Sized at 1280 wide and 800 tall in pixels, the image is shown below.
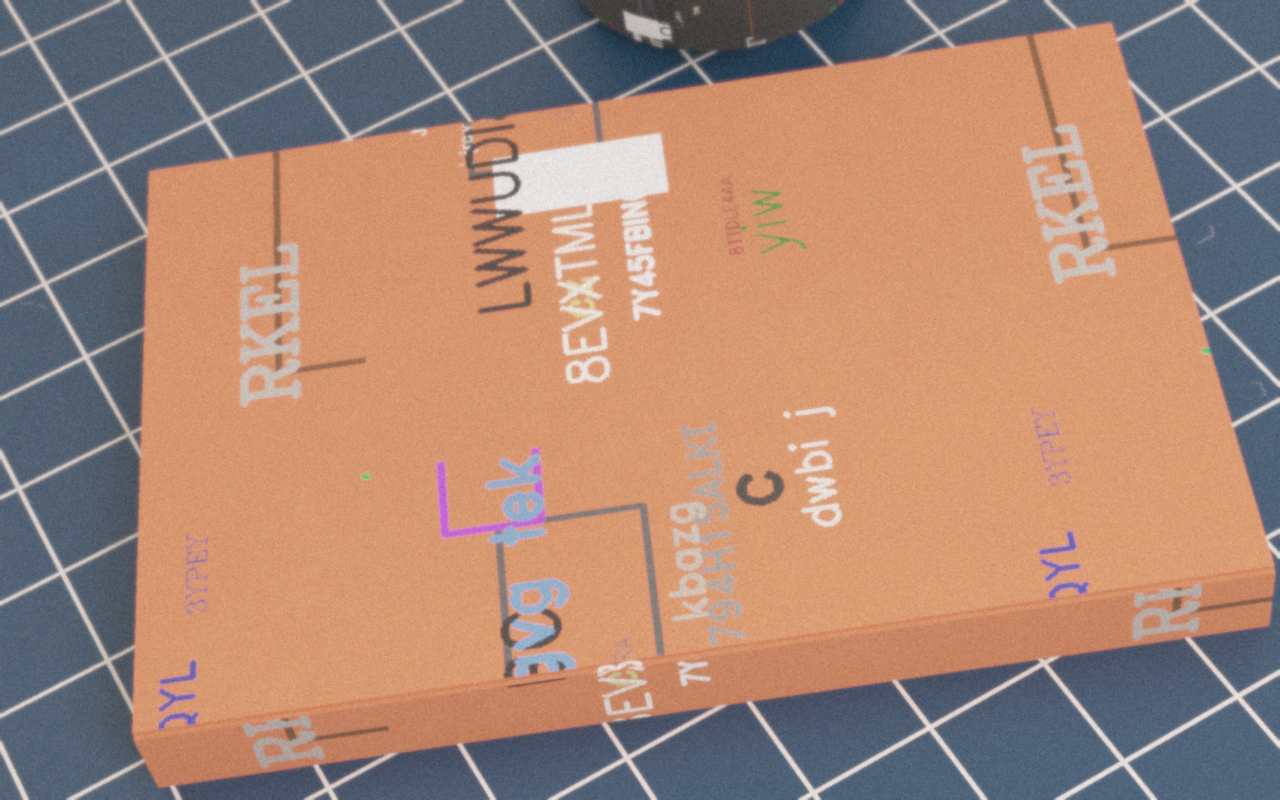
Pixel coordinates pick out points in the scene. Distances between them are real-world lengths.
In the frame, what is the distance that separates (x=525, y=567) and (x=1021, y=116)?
0.494 ft

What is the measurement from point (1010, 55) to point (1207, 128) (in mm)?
47

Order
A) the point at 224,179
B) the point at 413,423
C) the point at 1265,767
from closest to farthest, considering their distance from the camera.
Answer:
the point at 1265,767 < the point at 413,423 < the point at 224,179

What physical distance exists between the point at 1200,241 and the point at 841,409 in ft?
0.315

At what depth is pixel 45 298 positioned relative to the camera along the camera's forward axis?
0.593 metres

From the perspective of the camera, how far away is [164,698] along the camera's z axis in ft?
1.640

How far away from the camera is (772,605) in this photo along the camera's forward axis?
496 mm

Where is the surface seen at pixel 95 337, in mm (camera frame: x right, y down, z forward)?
(-120, -14, 584)

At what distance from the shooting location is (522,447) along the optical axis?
52.7cm

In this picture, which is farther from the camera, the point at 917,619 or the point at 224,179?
the point at 224,179

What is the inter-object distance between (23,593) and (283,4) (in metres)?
0.174

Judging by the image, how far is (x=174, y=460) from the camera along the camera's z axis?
53.5cm

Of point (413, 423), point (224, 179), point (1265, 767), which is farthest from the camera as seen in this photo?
point (224, 179)

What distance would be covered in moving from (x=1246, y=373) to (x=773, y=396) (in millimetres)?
98

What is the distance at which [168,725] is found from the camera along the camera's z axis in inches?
19.53

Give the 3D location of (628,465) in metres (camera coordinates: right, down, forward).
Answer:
(-0.002, 0.013, 0.521)

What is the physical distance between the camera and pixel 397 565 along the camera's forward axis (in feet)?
1.682

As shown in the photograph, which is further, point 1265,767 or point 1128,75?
point 1128,75

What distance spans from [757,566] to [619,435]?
43 mm

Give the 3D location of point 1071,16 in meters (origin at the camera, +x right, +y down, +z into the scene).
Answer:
(0.100, -0.088, 0.609)

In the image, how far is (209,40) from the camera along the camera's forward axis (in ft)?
2.097

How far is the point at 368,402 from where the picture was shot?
0.539m
